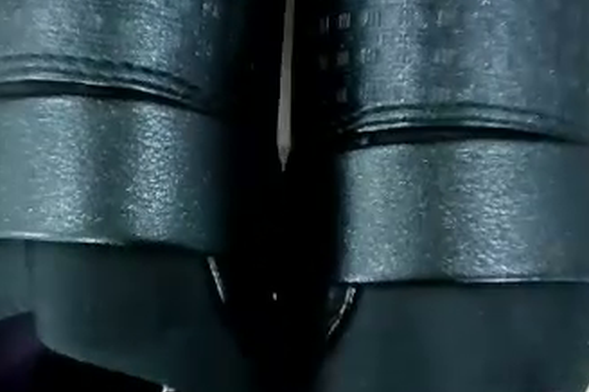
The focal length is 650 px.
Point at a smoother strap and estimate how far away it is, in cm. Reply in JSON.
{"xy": [72, 171], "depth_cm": 9.6}
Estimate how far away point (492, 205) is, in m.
0.091
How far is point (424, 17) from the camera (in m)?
0.098
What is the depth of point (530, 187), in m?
0.090
